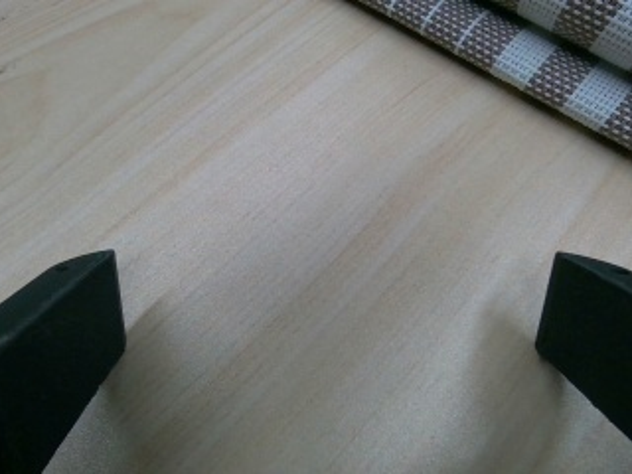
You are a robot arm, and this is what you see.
How far are the surface at (103,237) and the surface at (571,178) from each other? Answer: About 129 mm.
Estimate, in the real 3D scene, the distance from the surface at (552,48) to the surface at (421,326). Answer: About 92 mm.
Let me know the depth of the surface at (123,147). Answer: About 120 mm.
Camera distance of the surface at (401,326)? Answer: About 102 mm.
Distance between the surface at (530,54) and the surface at (123,147) please Answer: About 122 mm.
Which of the surface at (530,54) or the surface at (421,326) is the shorter distance from the camera? Answer: The surface at (421,326).
